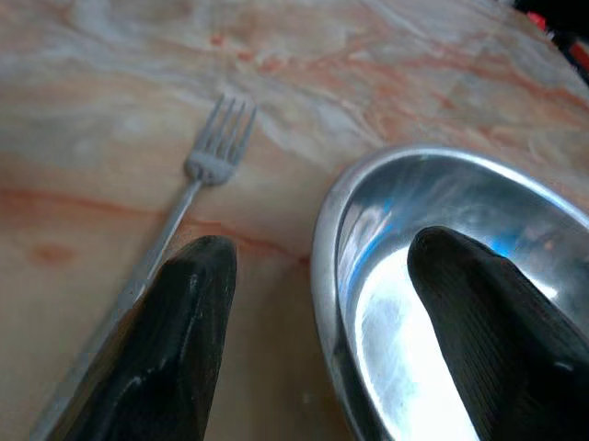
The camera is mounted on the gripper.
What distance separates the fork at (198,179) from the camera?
163 mm

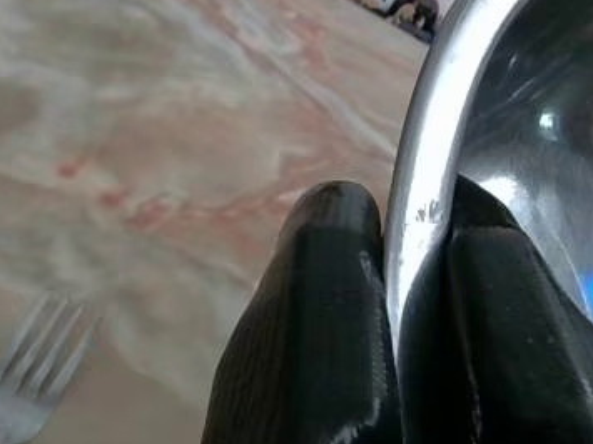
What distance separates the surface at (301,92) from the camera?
515 mm

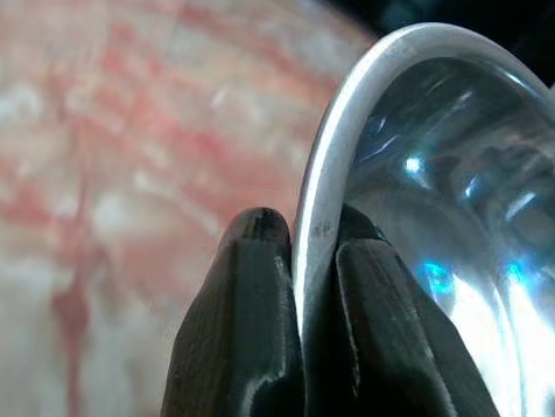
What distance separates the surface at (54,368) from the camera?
153 mm

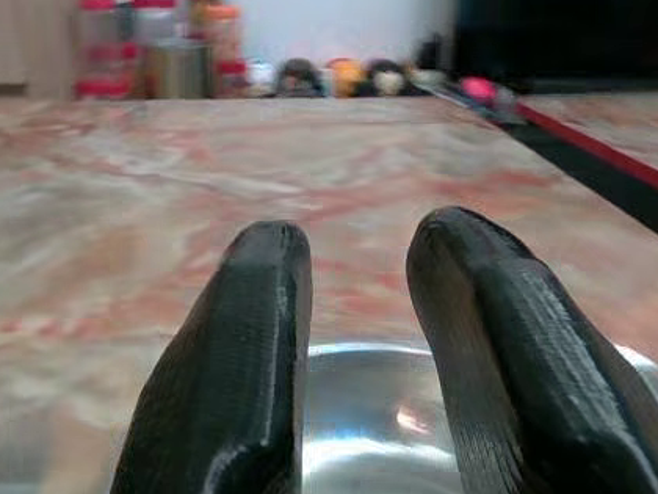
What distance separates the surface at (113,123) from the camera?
795 mm

